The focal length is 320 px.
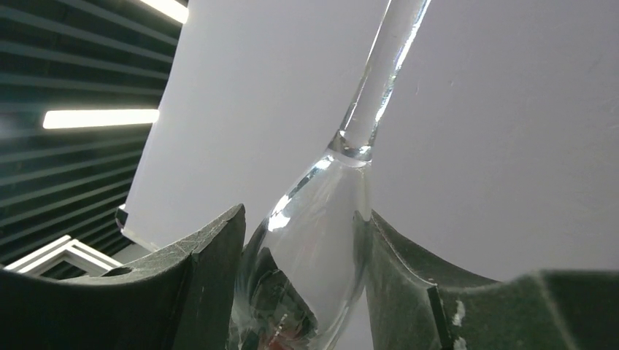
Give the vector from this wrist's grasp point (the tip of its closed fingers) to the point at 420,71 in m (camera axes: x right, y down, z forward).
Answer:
(0.168, -0.176, 0.336)

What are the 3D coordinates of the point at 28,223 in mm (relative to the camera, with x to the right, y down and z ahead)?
(-2521, 440, 2758)

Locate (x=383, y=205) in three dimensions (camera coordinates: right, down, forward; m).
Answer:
(0.119, 0.055, 0.554)

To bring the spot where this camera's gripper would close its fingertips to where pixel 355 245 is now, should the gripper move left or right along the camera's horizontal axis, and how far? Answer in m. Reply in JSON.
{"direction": "right", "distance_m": 0.023}

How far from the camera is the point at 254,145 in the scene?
0.605 m

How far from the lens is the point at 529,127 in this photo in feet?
1.586

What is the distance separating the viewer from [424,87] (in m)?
0.491

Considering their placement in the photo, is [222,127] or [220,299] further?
[222,127]

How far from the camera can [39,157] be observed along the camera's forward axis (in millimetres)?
2553

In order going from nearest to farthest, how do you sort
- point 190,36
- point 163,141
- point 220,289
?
point 220,289 → point 190,36 → point 163,141

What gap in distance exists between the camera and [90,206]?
10.530ft

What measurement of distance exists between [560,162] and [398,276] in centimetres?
55.0

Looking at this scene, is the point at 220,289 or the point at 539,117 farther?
the point at 539,117

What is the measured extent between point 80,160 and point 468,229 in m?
3.366

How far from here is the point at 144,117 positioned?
3221 mm

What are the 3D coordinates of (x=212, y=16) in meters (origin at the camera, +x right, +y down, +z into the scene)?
(-0.187, -0.284, 0.569)

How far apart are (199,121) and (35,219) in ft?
10.415

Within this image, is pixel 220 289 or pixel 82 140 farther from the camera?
pixel 82 140

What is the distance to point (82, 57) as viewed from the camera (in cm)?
245.6

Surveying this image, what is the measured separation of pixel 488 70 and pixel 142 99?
3.352 meters

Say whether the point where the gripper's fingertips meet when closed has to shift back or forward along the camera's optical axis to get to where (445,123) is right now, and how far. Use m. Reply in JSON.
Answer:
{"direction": "forward", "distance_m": 0.352}

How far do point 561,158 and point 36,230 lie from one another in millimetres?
3787

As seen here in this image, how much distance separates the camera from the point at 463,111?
0.492 metres

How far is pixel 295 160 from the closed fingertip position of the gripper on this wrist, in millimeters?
445

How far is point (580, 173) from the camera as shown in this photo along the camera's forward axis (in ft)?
1.604

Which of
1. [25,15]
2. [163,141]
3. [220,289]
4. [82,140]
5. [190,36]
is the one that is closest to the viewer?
[220,289]

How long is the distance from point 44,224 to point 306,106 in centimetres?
344.2
